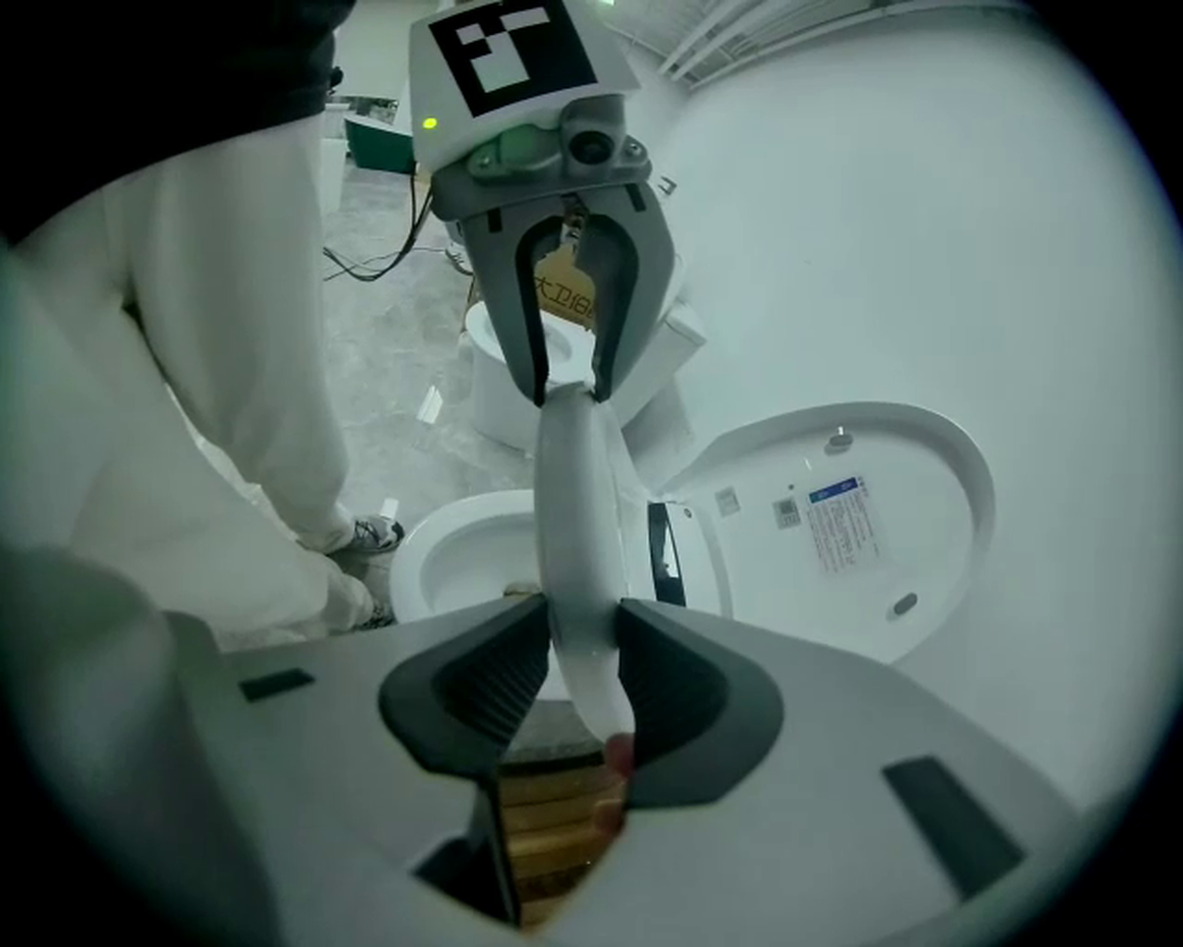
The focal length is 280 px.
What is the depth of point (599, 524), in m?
0.112
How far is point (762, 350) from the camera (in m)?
0.658
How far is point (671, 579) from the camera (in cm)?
47.6
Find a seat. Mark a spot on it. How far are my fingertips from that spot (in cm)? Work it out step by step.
Where the fingertips would meet: pixel (569, 593), depth ≈ 10.7 cm
Seat: pixel (579, 492), depth ≈ 11.5 cm
Forward = object depth - fingertip depth = 11.5 - 10.7 = 0.8 cm
Right of the fingertips ≈ 0.4 cm
Down from the fingertips ≈ -4.0 cm
Total distance = sqrt(forward^2 + right^2 + down^2) = sqrt(0.8^2 + 0.4^2 + (-4.0)^2) = 4.1 cm
